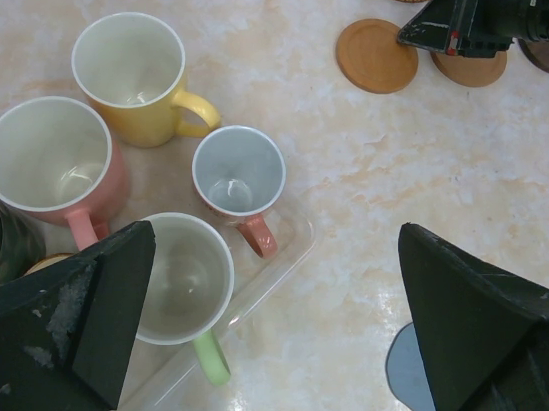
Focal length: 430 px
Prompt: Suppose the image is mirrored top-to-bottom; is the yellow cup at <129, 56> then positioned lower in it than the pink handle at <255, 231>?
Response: yes

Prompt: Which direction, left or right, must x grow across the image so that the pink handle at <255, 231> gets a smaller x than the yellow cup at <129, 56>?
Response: left

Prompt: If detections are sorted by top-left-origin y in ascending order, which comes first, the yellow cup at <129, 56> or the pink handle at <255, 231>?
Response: the yellow cup

